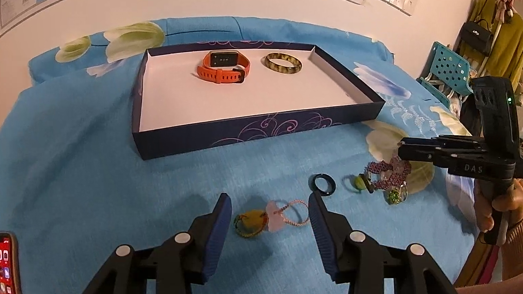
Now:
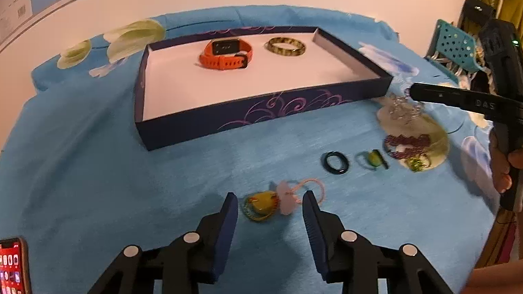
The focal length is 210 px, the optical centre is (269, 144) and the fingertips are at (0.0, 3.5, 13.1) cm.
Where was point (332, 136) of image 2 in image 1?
[321, 158]
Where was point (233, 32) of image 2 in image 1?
[232, 45]
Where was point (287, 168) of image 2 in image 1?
[277, 188]
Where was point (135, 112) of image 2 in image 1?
[132, 121]
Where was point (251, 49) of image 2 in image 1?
[248, 63]
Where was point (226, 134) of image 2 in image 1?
[219, 150]
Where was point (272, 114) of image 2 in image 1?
[265, 134]
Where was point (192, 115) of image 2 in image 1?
[188, 130]
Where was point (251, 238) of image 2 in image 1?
[239, 252]
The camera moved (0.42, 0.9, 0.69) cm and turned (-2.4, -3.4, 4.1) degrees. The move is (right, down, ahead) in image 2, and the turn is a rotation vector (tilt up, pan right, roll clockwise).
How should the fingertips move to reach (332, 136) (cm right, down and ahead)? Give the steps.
Same point in image 1: (321, 158)
Lens distortion: small
With the camera's turn undone = (321, 158) rotated by (2.4, 3.4, -4.1) degrees = (335, 145)
Parallax in y = 145 - 136 = 9 px, too small to triangulate
Depth ≈ 18.9 cm
Right of the camera ≈ 5.9 cm
Down from the camera ≈ -0.8 cm
From the fingertips = (right, down, depth) - fingertips = (5.9, -0.8, 18.9) - (0.0, 3.5, 13.1) = (5.9, -4.3, 5.8) cm
Would the fingertips close on that exact spot? no
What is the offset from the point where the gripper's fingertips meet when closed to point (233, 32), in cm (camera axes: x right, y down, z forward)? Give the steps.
Same point in image 1: (232, 45)
Lens distortion: too large to triangulate
Depth ≈ 28.8 cm
Right of the camera ≈ -5.5 cm
Down from the camera ≈ -17.3 cm
From the fingertips = (right, down, depth) - fingertips = (-5.5, -17.3, 28.8) - (0.0, 3.5, 13.1) = (-5.5, -20.8, 15.7) cm
Would the fingertips close on that exact spot? no
